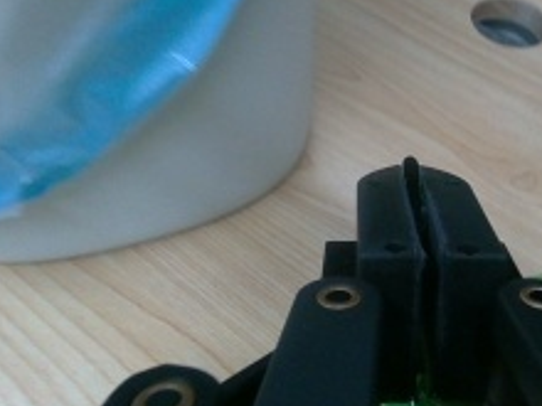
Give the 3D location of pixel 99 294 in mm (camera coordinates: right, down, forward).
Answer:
(-69, 37, 234)

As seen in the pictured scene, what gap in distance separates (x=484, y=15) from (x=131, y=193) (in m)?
0.257

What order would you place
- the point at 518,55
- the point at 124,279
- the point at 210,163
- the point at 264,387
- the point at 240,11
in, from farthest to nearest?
the point at 518,55 → the point at 124,279 → the point at 210,163 → the point at 240,11 → the point at 264,387

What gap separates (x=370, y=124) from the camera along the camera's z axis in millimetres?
275

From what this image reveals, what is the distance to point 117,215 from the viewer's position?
0.718ft

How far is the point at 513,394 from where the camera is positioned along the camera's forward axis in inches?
2.66

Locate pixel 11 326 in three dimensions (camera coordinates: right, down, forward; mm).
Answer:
(-101, 48, 230)

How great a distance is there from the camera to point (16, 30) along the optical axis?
121 mm

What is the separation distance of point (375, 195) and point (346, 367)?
0.046 meters

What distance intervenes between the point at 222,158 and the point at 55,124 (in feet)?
0.247

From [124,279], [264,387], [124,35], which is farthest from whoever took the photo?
[124,279]

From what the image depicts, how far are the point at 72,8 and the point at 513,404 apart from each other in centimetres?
11.7

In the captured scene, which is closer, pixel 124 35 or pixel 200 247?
pixel 124 35

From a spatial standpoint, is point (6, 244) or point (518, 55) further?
point (518, 55)

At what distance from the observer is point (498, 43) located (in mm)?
308

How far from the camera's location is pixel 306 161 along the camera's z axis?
26.5 centimetres

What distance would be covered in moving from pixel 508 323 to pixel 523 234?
187 millimetres

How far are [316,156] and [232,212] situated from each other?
51 mm

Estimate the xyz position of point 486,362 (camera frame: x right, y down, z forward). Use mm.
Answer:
(32, 24, 77)

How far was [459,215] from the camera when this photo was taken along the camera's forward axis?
8.6 centimetres

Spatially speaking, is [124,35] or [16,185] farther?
[16,185]

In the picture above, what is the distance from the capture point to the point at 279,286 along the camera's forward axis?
9.02 inches

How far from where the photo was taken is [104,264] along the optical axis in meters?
0.242
